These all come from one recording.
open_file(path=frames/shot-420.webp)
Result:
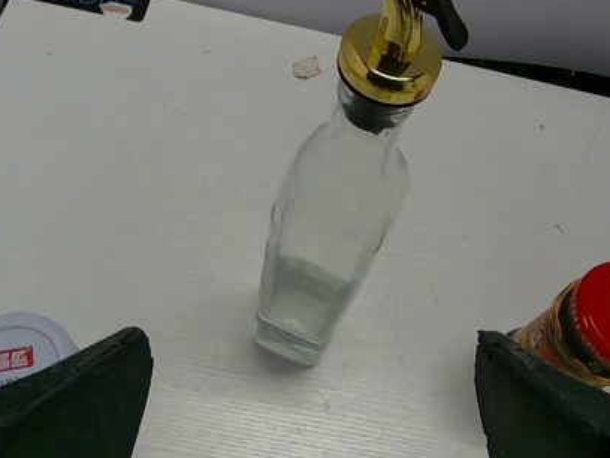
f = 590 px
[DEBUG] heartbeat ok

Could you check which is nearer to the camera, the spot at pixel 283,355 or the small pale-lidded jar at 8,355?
the small pale-lidded jar at 8,355
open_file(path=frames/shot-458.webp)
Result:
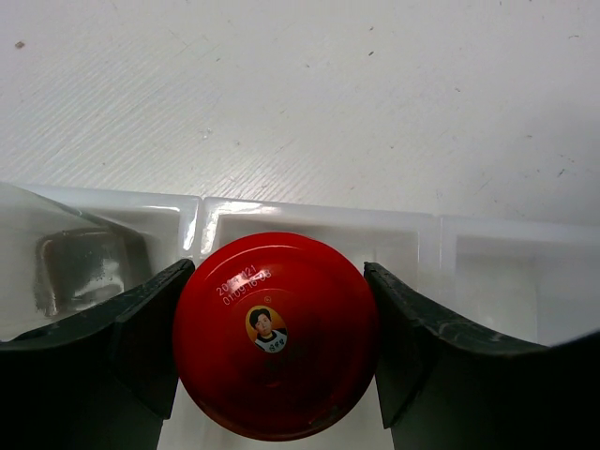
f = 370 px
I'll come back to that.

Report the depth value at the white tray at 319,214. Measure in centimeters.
18.8 centimetres
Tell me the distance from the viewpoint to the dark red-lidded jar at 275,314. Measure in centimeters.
10.4 centimetres
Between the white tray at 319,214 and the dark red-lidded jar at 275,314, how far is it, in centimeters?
9.2 centimetres
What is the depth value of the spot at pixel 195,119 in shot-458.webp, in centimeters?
27.2 centimetres
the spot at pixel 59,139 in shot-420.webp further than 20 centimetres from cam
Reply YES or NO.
YES
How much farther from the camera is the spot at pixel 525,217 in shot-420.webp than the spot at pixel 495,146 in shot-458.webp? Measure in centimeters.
22.0 centimetres
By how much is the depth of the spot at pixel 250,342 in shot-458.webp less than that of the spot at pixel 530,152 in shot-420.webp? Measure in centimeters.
43.5 centimetres
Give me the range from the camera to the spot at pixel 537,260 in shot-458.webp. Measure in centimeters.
27.0 centimetres
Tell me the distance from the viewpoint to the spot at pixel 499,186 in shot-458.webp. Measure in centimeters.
27.6 centimetres
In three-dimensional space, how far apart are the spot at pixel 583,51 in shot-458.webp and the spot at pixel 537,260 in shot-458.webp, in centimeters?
17.8 centimetres
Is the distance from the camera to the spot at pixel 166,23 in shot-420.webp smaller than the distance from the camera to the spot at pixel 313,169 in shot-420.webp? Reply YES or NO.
NO
